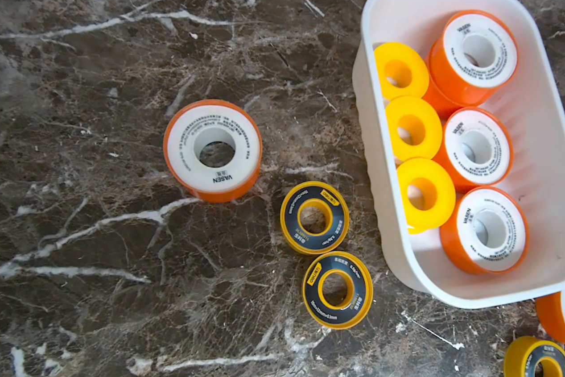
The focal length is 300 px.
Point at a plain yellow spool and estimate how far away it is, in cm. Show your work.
Position in the image: (422, 173)
Edges: (420, 158), (435, 227)
Span in the image = √((435 - 420)² + (227 - 158)²) = 71 px
Physical span ≈ 5.6 cm
Distance from the camera = focal length · physical span / span in the image = 300 · 5.6 / 71 = 23.7 cm
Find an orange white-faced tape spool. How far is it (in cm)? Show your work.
Position in the image: (211, 121)
Edges: (181, 183), (248, 116)
Span in the image = √((248 - 181)² + (183 - 116)²) = 95 px
Physical span ≈ 7.1 cm
Distance from the camera = focal length · physical span / span in the image = 300 · 7.1 / 95 = 22.4 cm
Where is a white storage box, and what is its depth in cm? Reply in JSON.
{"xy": [410, 8], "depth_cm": 26.1}
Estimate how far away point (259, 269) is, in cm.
24.2
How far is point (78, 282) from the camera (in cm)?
21.6
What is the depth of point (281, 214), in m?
0.235
